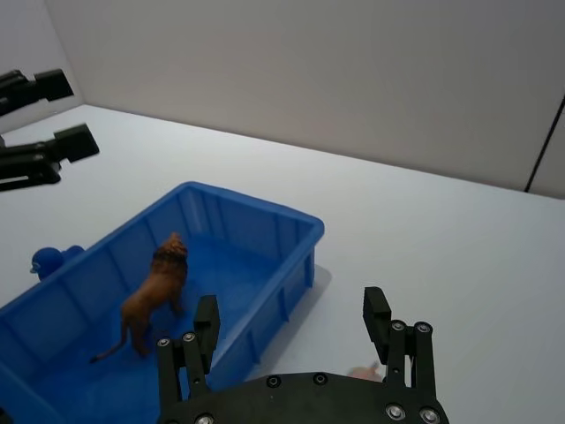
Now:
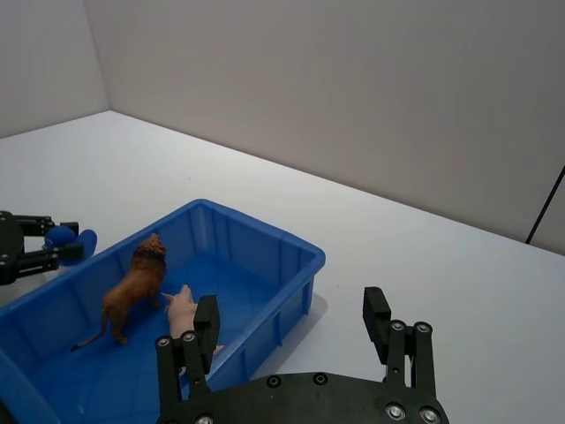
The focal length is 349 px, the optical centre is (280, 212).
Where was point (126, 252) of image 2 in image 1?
[118, 244]
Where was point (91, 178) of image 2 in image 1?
[74, 175]
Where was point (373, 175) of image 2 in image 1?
[364, 140]
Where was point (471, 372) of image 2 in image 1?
[483, 325]
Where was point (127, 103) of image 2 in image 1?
[103, 95]
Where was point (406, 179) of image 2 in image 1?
[398, 141]
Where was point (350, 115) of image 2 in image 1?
[335, 80]
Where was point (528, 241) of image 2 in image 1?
[527, 189]
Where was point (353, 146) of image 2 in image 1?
[340, 112]
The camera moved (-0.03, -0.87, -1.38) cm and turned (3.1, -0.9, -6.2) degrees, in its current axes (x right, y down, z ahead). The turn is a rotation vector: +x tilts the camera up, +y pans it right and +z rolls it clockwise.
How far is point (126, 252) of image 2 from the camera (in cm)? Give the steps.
Same point in image 1: (118, 244)
Lens distortion: small
With the camera's turn undone = (118, 244) rotated by (-3.1, 0.9, 6.2) degrees = (120, 245)
Shift in y = 245 − 252 = -7 px, too small to triangulate
Estimated depth ≈ 34.8 cm
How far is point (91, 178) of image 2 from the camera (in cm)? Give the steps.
Same point in image 1: (74, 175)
Lens distortion: small
With the camera's turn undone = (74, 175) rotated by (-3.1, 0.9, 6.2) degrees = (87, 173)
Shift in y = 173 − 178 = -5 px, too small to triangulate
Estimated depth ≈ 60.7 cm
